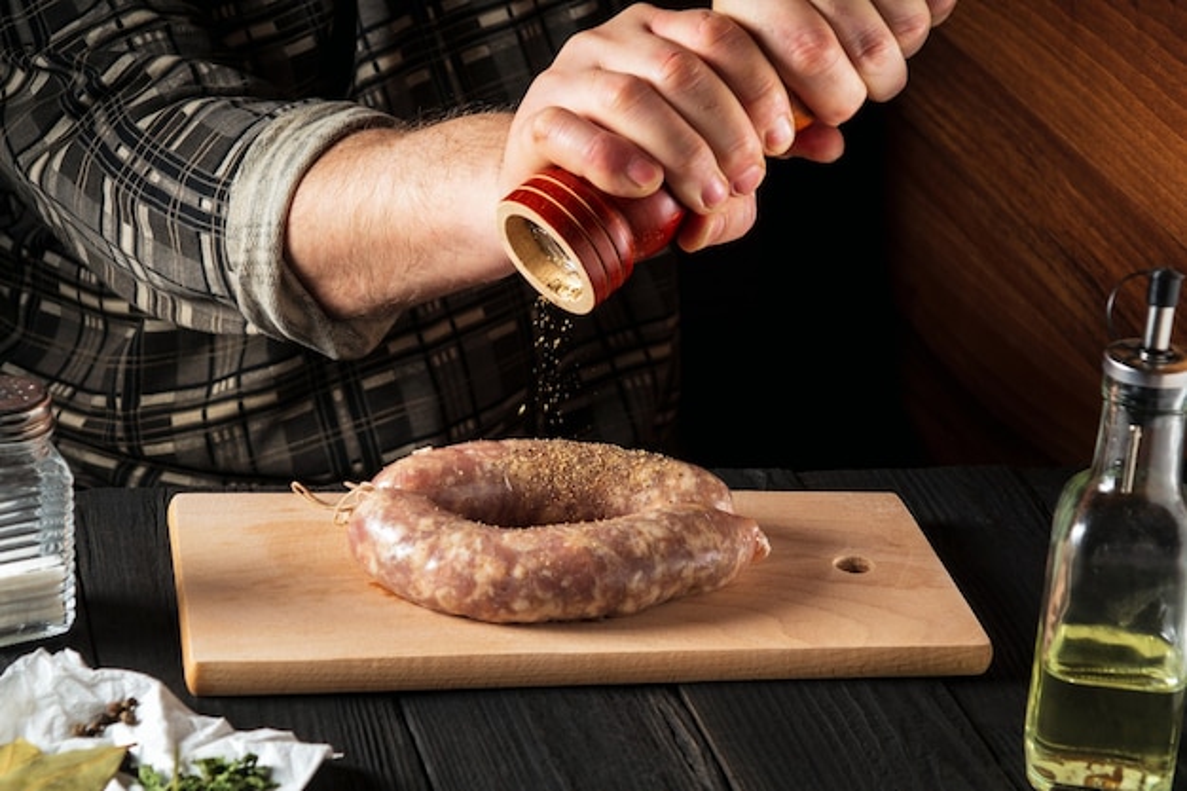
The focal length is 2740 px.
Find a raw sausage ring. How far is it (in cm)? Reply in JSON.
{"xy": [548, 532], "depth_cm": 120.9}
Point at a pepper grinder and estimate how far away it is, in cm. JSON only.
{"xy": [586, 234], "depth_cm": 113.4}
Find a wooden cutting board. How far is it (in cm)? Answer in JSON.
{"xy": [744, 628], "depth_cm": 120.8}
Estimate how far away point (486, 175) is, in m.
1.36
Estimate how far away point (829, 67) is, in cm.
120.8
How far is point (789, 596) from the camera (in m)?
1.25
